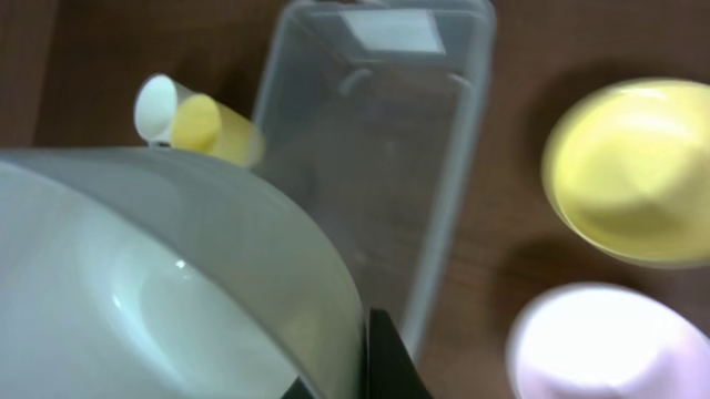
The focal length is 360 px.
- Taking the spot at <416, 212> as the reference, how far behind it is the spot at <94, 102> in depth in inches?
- 12 in
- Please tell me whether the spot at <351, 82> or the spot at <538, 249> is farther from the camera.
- the spot at <351, 82>
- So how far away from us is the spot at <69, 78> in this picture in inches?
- 27 in
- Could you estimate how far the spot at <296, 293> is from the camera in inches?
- 3 in
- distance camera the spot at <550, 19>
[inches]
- 12 in
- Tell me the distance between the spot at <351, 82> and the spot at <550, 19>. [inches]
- 8 in
